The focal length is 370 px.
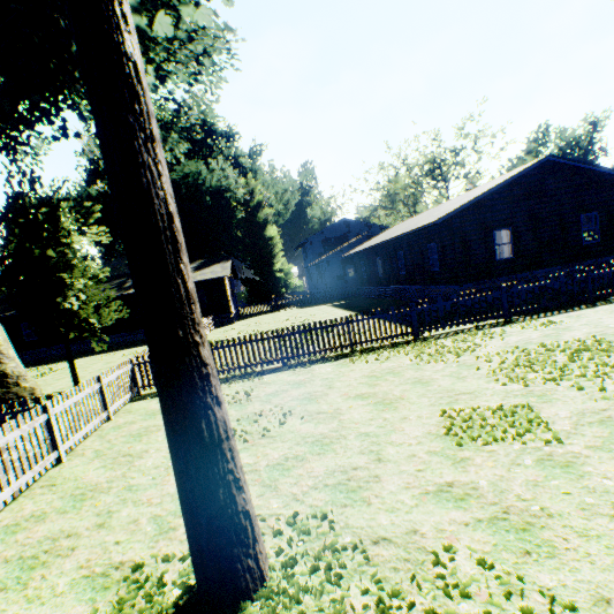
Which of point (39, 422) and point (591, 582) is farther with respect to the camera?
point (39, 422)

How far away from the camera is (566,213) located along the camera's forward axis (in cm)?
1985

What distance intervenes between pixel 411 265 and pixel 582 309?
12.4m

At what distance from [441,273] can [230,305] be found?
64.9 feet

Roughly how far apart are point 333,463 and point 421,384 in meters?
3.69

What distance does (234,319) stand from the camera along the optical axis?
35920 millimetres

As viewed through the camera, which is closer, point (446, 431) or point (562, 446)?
point (562, 446)

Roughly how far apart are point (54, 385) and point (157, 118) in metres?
23.2

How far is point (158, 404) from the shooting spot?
10.6 metres

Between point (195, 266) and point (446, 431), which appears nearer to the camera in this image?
point (446, 431)

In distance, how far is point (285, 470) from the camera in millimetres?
5526

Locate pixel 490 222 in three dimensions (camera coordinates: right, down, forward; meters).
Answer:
(9.45, -4.27, 19.37)

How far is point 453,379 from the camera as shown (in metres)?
8.29

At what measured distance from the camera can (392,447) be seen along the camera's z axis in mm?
5655

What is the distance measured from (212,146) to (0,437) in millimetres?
52467

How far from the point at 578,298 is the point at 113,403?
1672 cm

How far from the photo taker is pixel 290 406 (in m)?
8.46

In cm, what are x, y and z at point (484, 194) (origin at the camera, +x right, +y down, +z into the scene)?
(880, -553, 1871)

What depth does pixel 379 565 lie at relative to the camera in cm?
340

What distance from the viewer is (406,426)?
6302 millimetres

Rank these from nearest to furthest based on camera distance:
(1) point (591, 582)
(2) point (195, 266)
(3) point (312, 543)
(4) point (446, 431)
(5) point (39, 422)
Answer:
1. (1) point (591, 582)
2. (3) point (312, 543)
3. (4) point (446, 431)
4. (5) point (39, 422)
5. (2) point (195, 266)

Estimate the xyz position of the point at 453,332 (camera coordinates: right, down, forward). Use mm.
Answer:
(5295, 961, 13335)

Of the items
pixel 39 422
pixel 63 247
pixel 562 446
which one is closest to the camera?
pixel 562 446
